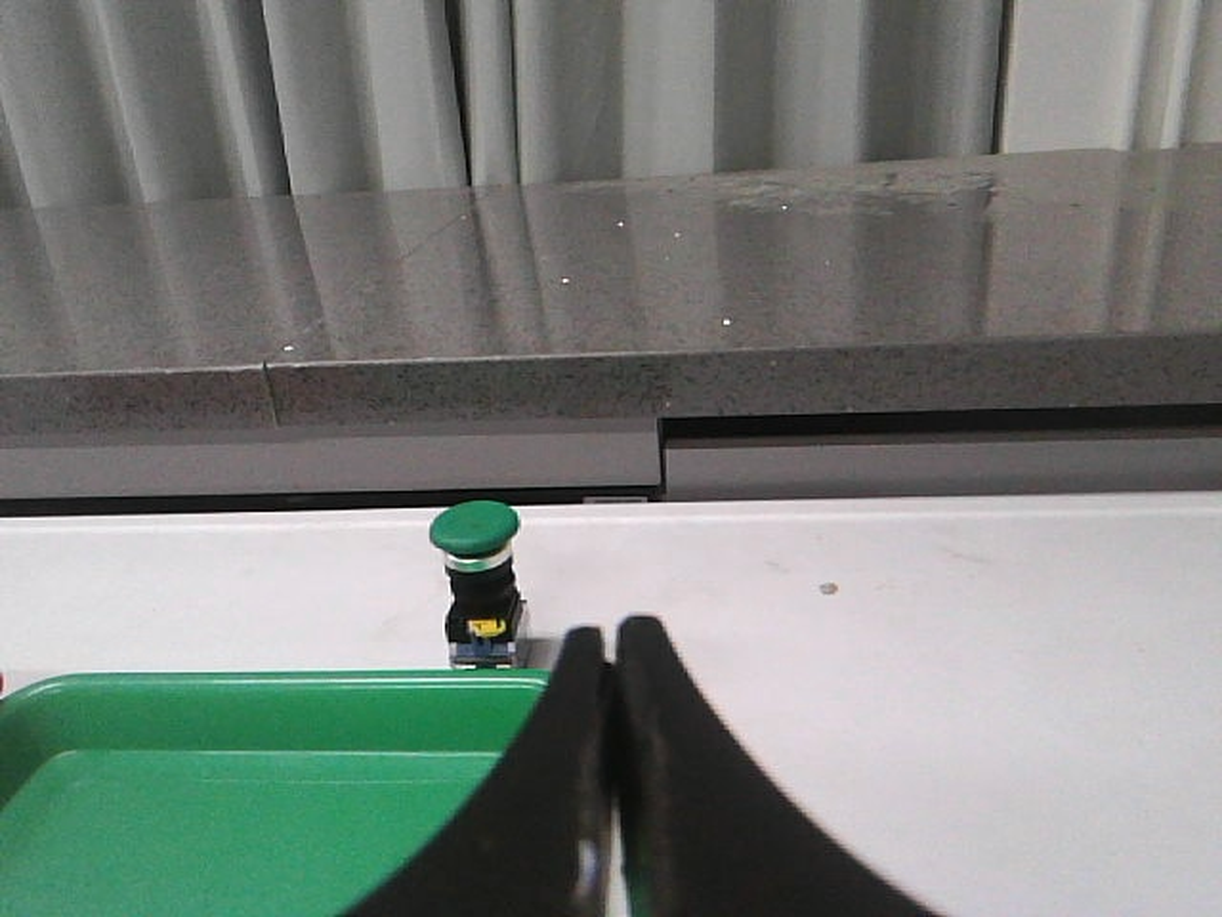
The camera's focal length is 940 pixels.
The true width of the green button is 37 millimeters.
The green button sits 394 millimeters from the camera.
